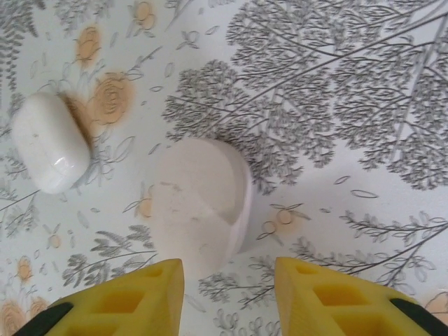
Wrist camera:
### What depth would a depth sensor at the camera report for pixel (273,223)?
123 millimeters or so.

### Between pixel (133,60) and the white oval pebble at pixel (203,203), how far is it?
I'd say 96 millimeters.

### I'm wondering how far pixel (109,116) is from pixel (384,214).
Around 150 millimeters, point to point.

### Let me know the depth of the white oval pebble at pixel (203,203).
It's roughly 107 millimeters from the lens.

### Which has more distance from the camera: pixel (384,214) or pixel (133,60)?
I'd go with pixel (133,60).

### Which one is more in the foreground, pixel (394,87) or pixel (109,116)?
Pixel (394,87) is closer.

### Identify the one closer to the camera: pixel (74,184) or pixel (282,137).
Should be pixel (282,137).

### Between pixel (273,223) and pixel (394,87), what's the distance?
Around 72 millimeters.

